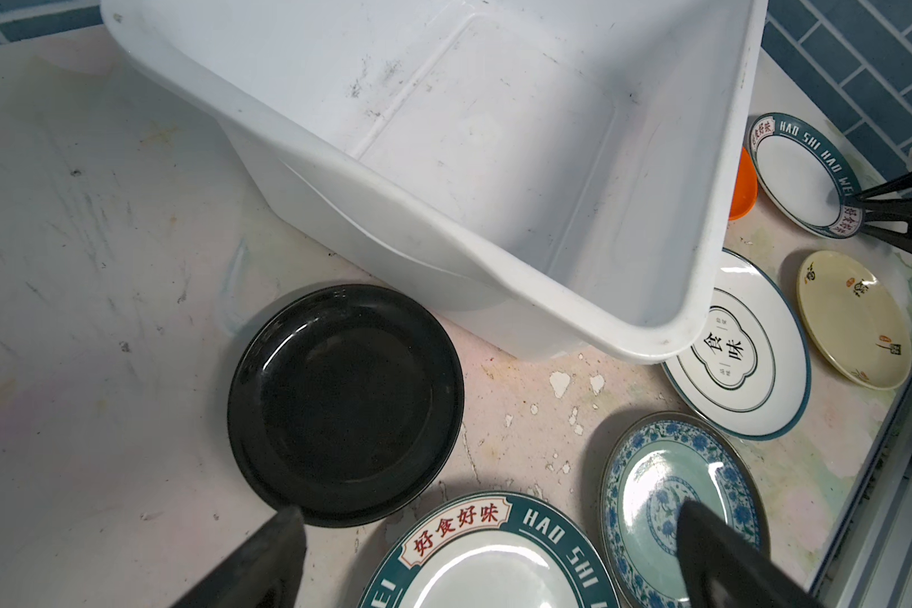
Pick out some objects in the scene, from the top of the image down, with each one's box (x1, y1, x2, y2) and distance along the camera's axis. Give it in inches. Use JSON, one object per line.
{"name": "white plate with blue rim", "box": [748, 113, 864, 239], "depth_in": 20.0}
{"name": "orange plastic object", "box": [729, 148, 758, 221], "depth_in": 17.2}
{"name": "white plate with blue rim", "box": [663, 249, 811, 440], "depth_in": 14.6}
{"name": "black plate", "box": [227, 285, 464, 527], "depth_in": 10.3}
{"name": "white plate with blue rim", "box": [600, 412, 770, 608], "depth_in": 12.4}
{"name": "white plate with blue rim", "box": [360, 491, 619, 608], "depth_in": 10.3}

